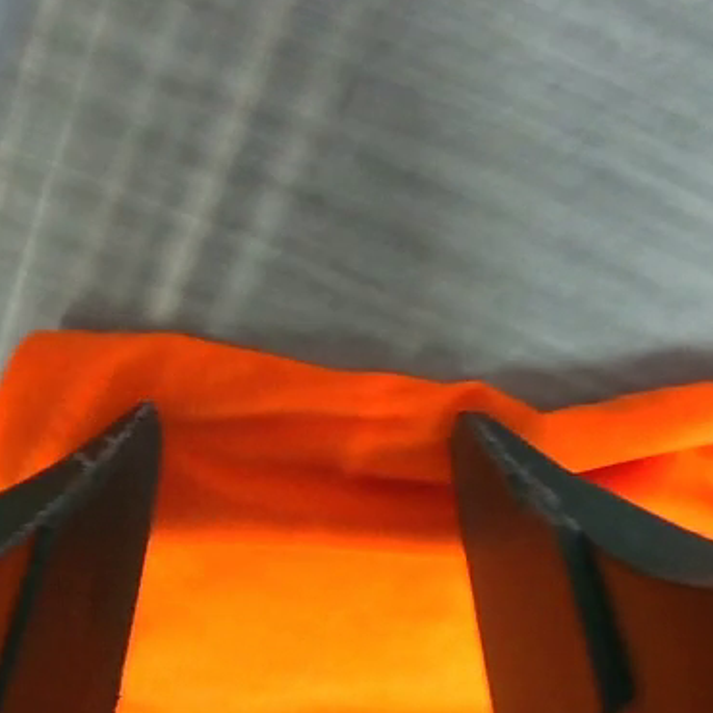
Looking through the camera, the orange cloth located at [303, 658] is about 17.0 cm away.
